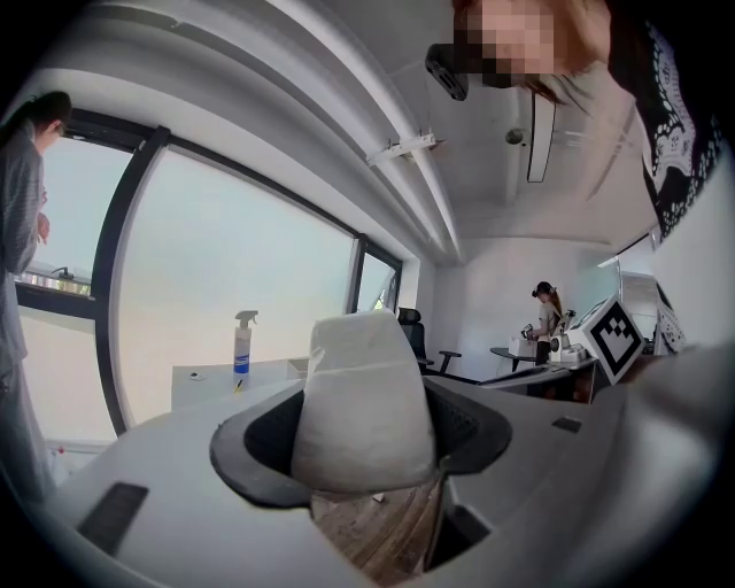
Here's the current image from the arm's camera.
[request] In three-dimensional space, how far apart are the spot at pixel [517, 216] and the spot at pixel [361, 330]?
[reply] Roughly 359 cm
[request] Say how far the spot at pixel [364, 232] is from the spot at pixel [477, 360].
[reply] Roughly 249 cm
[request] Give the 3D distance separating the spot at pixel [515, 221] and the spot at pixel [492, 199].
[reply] Roughly 57 cm
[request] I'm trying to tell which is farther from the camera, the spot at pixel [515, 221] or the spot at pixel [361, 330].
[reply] The spot at pixel [515, 221]
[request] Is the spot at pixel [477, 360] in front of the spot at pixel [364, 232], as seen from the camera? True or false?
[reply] False
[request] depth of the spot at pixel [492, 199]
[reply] Roughly 246 cm
